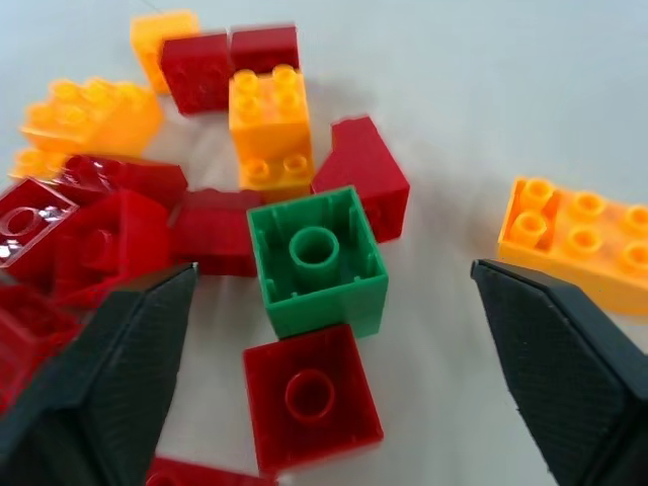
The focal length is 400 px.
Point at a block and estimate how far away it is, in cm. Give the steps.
Position in the image: (322, 272)
Edge pixels: (305, 198), (333, 323)
Span in the image = √((333 - 305)² + (323 - 198)²) = 128 px
True span ≈ 3.7 cm
Depth = focal length · true span / span in the image = 400 · 3.7 / 128 = 11.6 cm
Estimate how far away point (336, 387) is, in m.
0.108
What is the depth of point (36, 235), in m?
0.126
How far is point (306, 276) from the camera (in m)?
0.110
